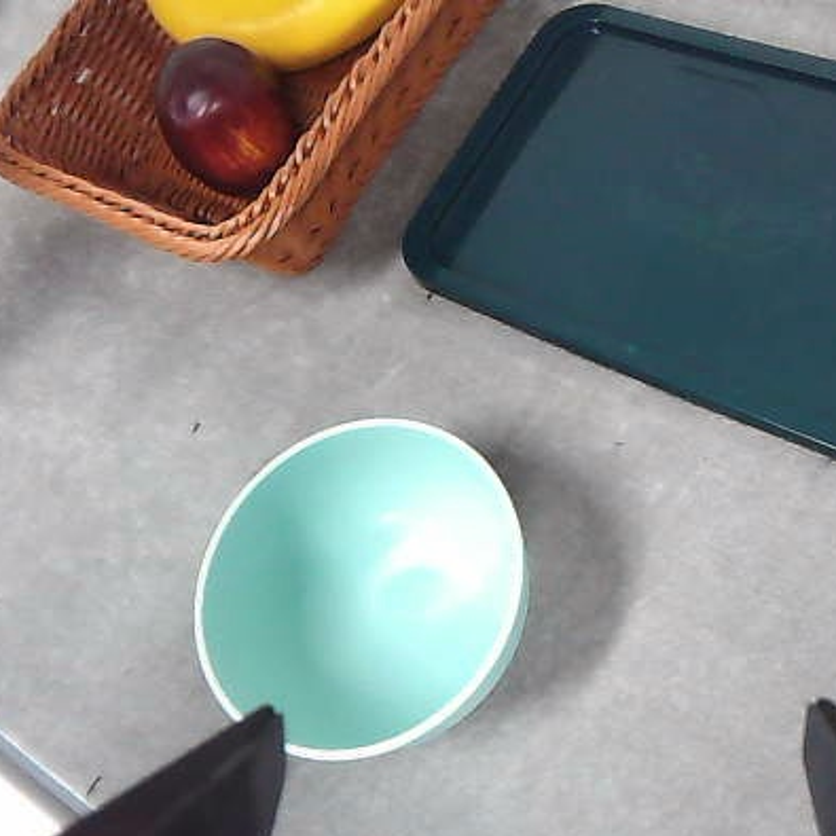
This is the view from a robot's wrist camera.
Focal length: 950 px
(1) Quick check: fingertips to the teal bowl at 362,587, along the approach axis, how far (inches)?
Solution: About 9.5 in
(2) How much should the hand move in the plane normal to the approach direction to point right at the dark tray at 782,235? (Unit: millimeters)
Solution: 96 mm to the right, then 34 mm up
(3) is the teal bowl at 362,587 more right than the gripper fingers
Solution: No
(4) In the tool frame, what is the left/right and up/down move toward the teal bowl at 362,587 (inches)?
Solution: 2.9 in to the left, then 3.8 in down
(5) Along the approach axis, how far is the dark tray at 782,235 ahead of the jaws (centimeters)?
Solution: About 29.7 cm
